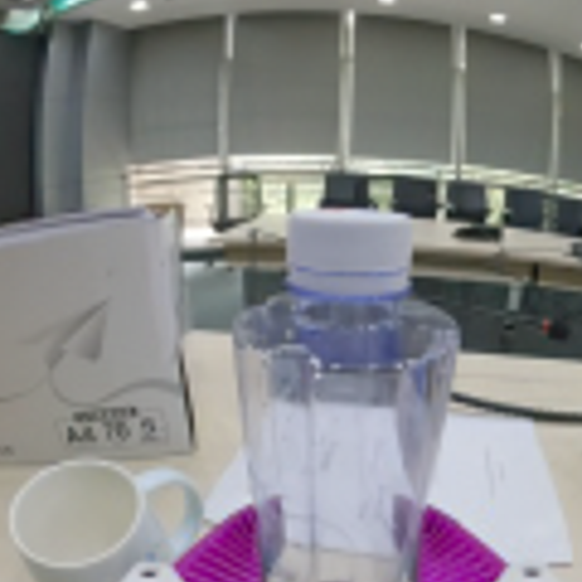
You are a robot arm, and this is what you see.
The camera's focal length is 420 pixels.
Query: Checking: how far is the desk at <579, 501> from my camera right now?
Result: 270 millimetres.
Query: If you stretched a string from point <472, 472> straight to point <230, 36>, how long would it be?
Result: 5430 millimetres.
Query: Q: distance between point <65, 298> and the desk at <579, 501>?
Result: 466 millimetres.
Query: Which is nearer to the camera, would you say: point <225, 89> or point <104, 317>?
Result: Point <104, 317>.
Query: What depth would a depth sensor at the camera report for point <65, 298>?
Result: 305 millimetres.
